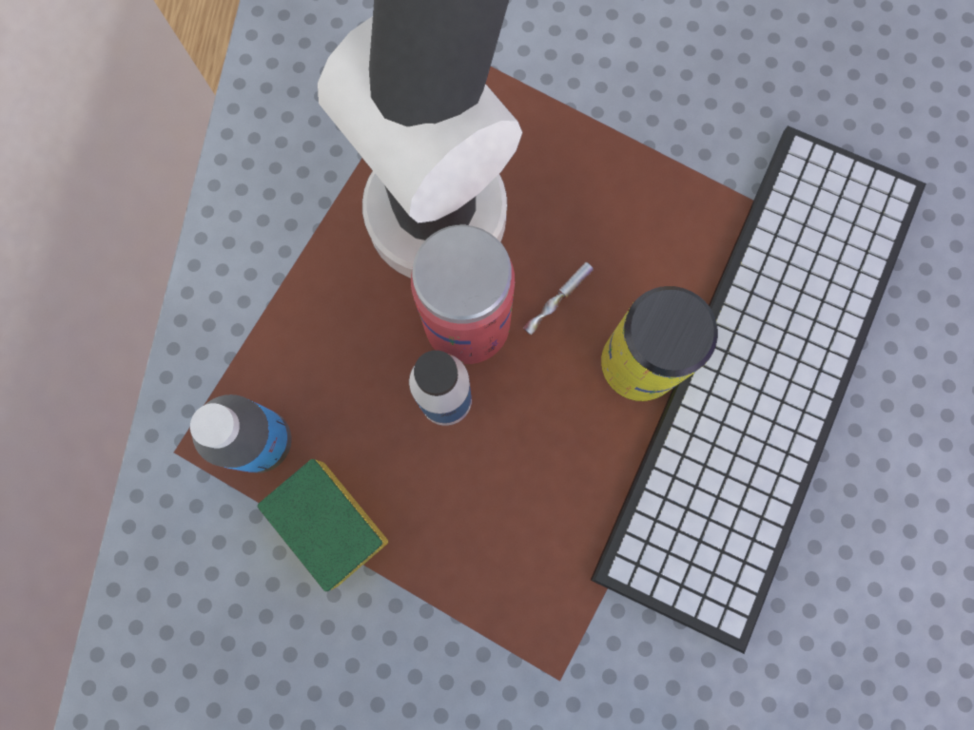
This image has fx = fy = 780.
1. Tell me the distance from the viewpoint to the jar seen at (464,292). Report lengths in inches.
20.5
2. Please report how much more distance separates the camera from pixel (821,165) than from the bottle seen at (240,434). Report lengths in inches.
5.0
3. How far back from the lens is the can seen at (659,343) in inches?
21.3
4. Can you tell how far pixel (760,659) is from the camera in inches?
24.3
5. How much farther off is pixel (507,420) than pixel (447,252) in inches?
5.0
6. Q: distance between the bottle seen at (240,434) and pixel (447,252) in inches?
7.8
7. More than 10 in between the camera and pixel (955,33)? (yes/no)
yes
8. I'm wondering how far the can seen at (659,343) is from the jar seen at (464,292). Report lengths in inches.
5.5
